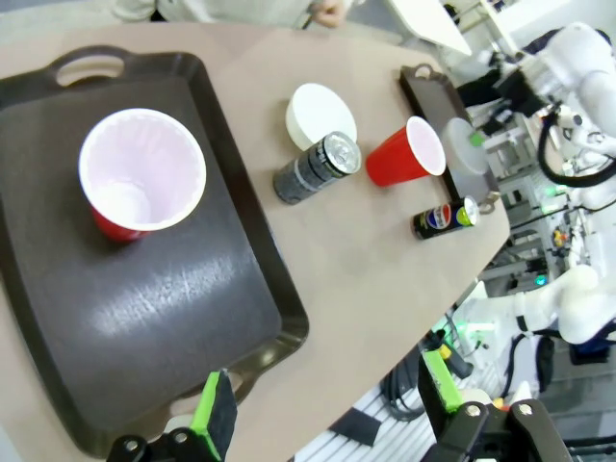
Operator: Find the real distance, not the image one, between the spot at [554, 20] and the spot at [550, 353]. A rough figure will do.
Robot: 116 inches
Operator: Is it the spot at [550, 353] or the spot at [306, 295] that's closer to the camera?
Robot: The spot at [306, 295]
Operator: Which one is closer to the lens, the spot at [417, 182] or the spot at [279, 328], in this image?
Robot: The spot at [279, 328]
Operator: checking depth order, the spot at [150, 268] or the spot at [554, 20] nearer the camera?
Robot: The spot at [150, 268]
Operator: Along the viewing direction, how far away is the spot at [248, 58]? A rough figure will do.
Robot: 19 inches
